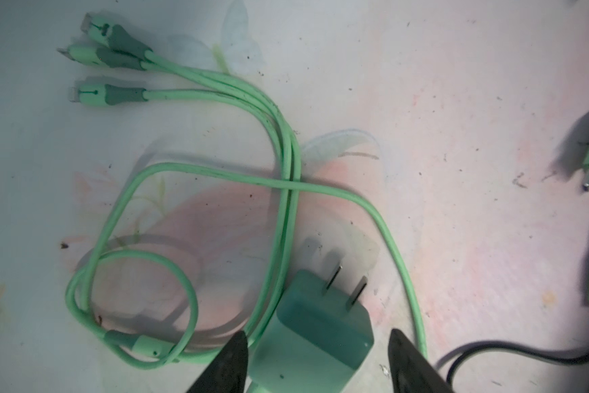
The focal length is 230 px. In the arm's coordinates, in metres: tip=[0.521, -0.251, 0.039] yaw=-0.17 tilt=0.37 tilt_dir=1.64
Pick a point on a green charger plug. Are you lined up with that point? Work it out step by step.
Green charger plug: at (316, 328)
Spot straight below the gripper: (314, 335)
Error right in the image ≈ 0.001 m
Error up in the image ≈ 0.002 m
Image right, in the arm's axes = (cos(yaw), sin(yaw)) = (cos(-0.17), sin(-0.17)) = (0.986, -0.169)
Image up, in the arm's axes = (-sin(yaw), cos(yaw)) = (0.169, 0.986)
Move = error right × image right + error up × image up = 0.001 × (0.986, -0.169) + 0.002 × (0.169, 0.986) = (0.001, 0.002) m
Goal = tip + move = (0.521, -0.251) + (0.001, 0.002) = (0.522, -0.249) m
Length of the move = √(0.001² + 0.002²) = 0.002 m
Lined up (within 0.02 m)? 0.002 < 0.02, so yes
